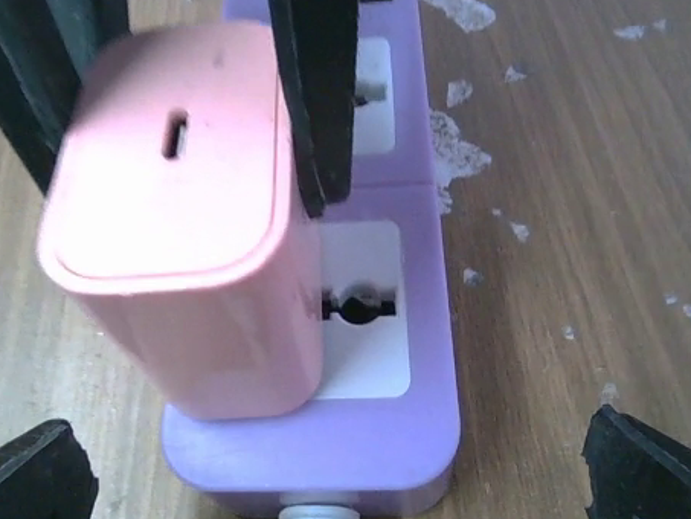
Q: Please indicate whether the gripper jaws are to the right or left of the pink plug in the image. Format: JSON
A: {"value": "right"}
Q: Does the pink plug need to move down or up in the image so that it reaches the purple power strip? Format: JSON
A: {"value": "down"}
Q: Which direction, right or left, gets the purple power strip over to the pink plug? Format: JSON
A: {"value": "left"}
